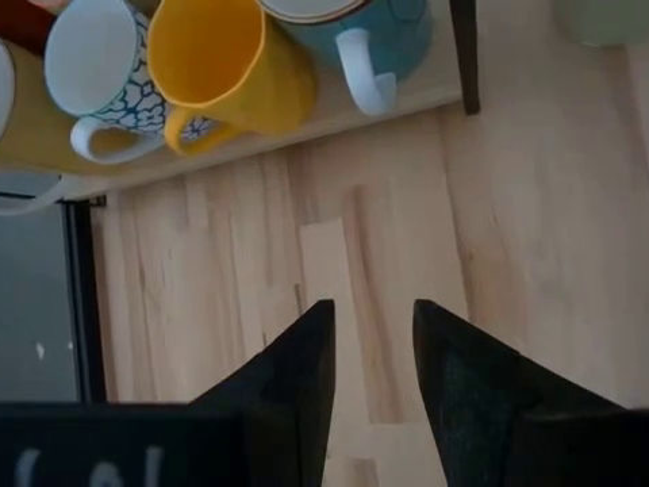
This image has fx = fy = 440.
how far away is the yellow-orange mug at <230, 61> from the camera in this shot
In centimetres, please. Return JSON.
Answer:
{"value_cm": 32.5}
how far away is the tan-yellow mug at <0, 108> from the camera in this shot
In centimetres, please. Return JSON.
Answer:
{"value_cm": 31.3}
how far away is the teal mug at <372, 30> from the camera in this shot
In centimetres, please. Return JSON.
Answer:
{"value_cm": 23.1}
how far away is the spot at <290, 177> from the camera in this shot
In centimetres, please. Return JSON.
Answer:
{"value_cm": 40.5}
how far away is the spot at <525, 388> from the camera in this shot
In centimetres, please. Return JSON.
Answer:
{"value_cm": 6.2}
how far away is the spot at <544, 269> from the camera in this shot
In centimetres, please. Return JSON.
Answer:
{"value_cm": 32.1}
